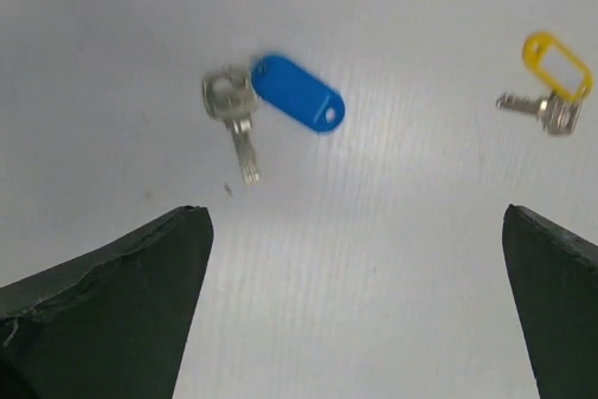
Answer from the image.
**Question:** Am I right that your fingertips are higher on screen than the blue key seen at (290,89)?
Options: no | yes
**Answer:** no

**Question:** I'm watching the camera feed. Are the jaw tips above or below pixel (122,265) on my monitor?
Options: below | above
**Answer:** above

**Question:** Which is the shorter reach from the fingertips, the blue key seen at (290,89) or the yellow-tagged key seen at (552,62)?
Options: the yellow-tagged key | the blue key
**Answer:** the blue key

